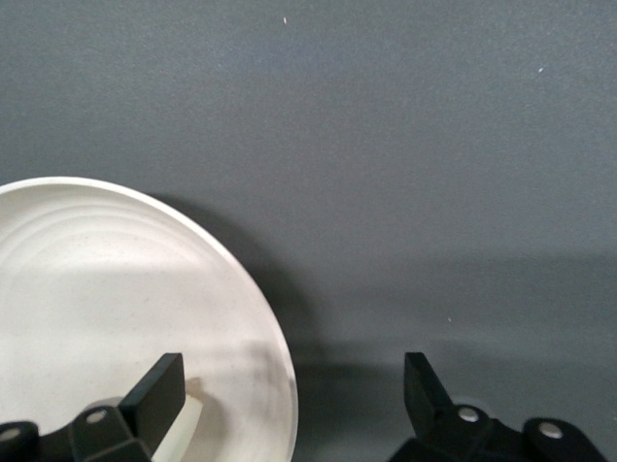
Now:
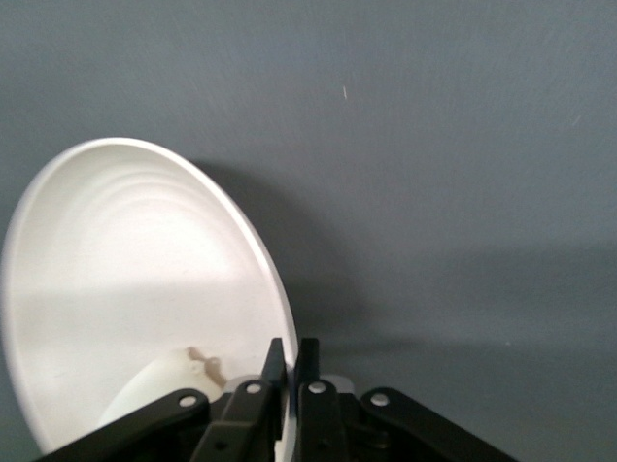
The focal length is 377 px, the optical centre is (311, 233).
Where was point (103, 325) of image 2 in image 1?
[3, 276]
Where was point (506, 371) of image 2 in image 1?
[446, 350]
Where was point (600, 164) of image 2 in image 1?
[561, 126]
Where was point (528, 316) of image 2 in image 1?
[472, 291]
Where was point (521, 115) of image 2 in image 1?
[479, 64]
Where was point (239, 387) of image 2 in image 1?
on the gripper
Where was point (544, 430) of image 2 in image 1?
hidden
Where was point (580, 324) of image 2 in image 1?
[527, 302]
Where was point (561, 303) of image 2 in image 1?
[508, 278]
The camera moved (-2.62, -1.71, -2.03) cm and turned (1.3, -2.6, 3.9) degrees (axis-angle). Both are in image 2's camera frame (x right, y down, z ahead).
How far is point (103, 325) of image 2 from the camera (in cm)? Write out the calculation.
In image 1: (3, 276)
Lens distortion: small
Corrected for the turn = (3, 276) rotated by (-1.3, 2.6, -3.9) degrees = (33, 303)
Disparity in x = 33 - 103 = -70 px
Pixels from centre = 33 - 311 = -278 px
Depth = (focal length * move right - pixels from centre * move ahead) / disparity = (377 * (-2.62) - (-278) * (-2.03)) / (-70) = (-987.74 - 564.34) / (-70) = -1552.08 / (-70) = 22.2 cm
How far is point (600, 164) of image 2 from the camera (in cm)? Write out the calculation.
In image 1: (561, 126)
Lens distortion: small
Corrected for the turn = (561, 126) rotated by (-1.3, 2.6, -3.9) degrees = (577, 114)
Disparity in y = 114 - 164 = -50 px
Pixels from centre = 114 - 233 = -119 px
Depth = (focal length * move down - pixels from centre * move ahead) / disparity = (377 * (-1.71) - (-119) * (-2.03)) / (-50) = (-644.67 - 241.57) / (-50) = -886.24 / (-50) = 17.7 cm
